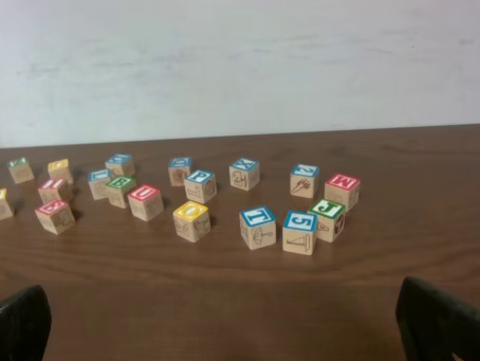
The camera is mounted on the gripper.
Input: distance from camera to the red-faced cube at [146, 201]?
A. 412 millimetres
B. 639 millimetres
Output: A
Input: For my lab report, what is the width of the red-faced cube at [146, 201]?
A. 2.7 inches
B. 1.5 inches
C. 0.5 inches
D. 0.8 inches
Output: B
